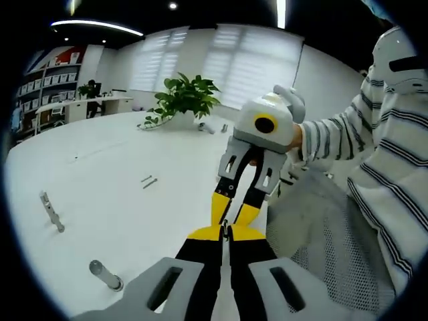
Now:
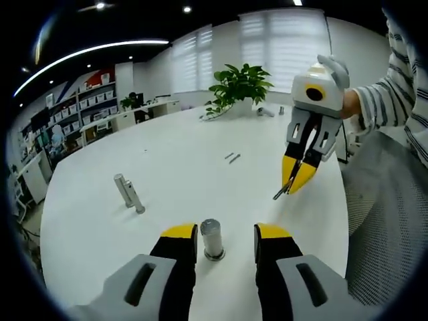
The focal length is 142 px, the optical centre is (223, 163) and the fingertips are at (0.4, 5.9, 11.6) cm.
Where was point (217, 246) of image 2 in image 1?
[111, 281]
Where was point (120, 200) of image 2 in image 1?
[45, 216]
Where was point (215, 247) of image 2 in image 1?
[110, 282]
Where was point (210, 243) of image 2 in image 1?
[103, 279]
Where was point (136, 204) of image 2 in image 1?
[56, 223]
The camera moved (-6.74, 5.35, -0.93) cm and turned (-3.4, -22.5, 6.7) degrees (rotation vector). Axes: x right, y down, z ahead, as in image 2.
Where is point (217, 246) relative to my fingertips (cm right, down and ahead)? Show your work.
Match in image 1: (111, 281)
Lens distortion: too large to triangulate
Estimated depth ≈ 13.4 cm
Right of the camera ≈ -0.7 cm
Down from the camera ≈ 8.9 cm
From the fingertips = (right, down, depth) - fingertips = (-0.7, 8.9, 13.4) - (0.4, 5.9, 11.6) = (-1.1, 3.0, 1.8) cm
Between the fingers? no
